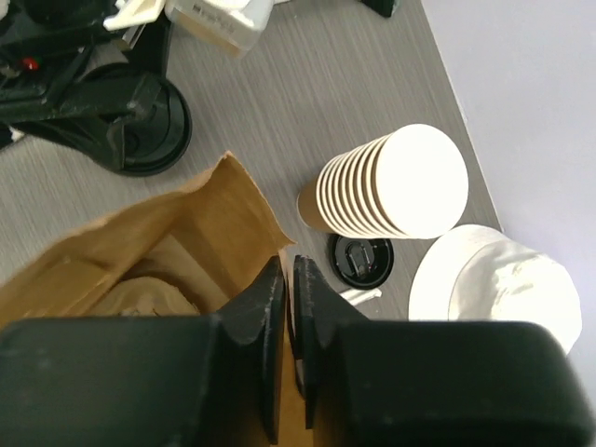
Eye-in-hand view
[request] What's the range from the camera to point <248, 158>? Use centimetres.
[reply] About 43.3 centimetres
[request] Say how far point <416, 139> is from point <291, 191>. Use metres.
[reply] About 0.202 metres
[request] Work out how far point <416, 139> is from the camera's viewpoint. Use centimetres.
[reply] About 27.6 centimetres
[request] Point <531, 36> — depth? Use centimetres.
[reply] About 45.1 centimetres
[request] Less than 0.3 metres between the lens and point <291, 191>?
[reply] No
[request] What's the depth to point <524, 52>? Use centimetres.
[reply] About 46.4 centimetres
